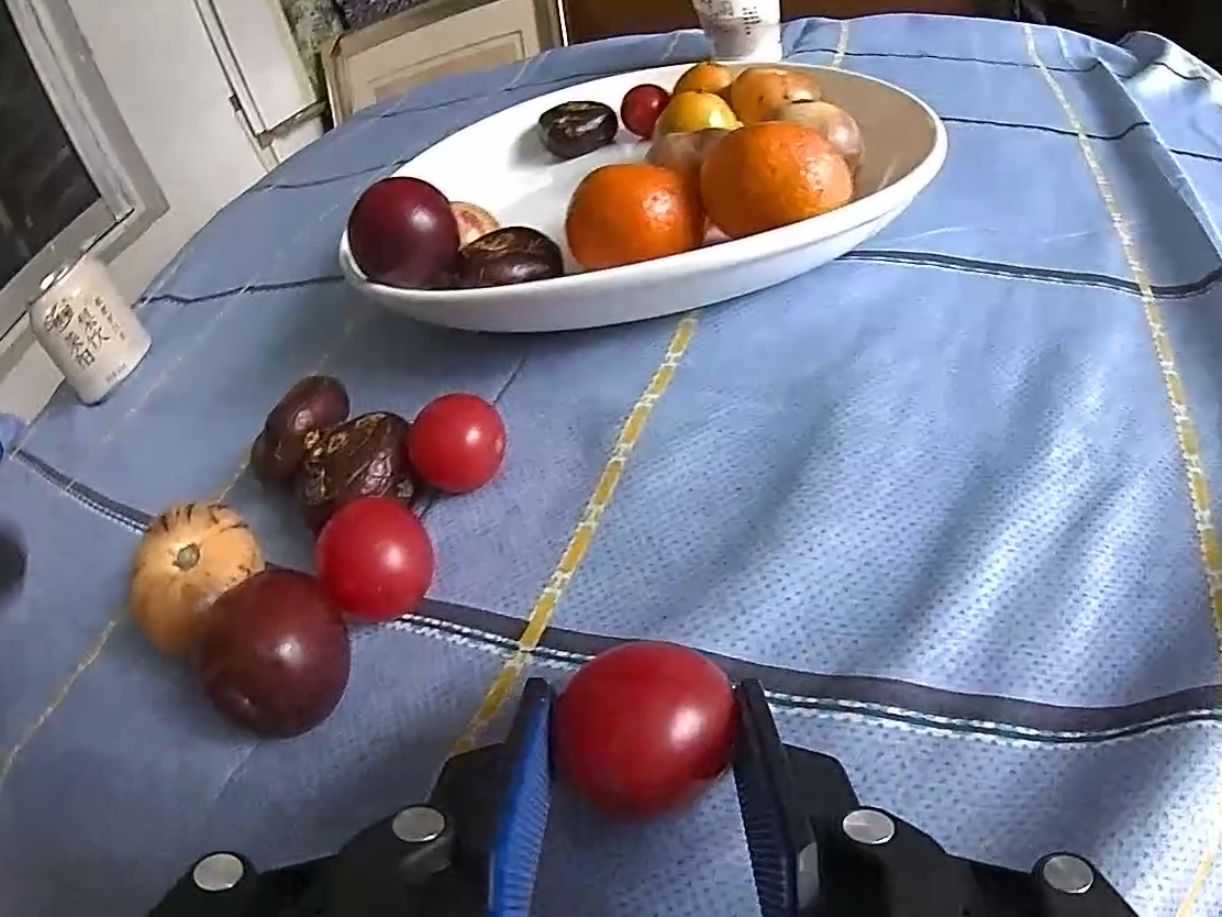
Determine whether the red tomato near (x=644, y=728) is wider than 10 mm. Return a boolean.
true
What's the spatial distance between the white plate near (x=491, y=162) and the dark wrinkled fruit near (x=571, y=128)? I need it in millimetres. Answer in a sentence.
That's roughly 48 mm.
